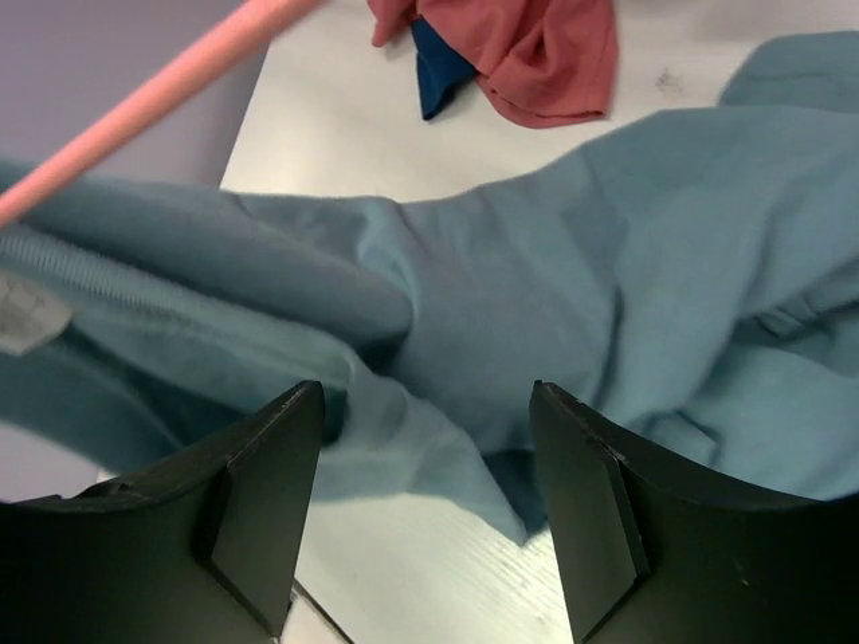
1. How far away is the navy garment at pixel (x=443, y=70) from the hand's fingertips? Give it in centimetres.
33.6 centimetres
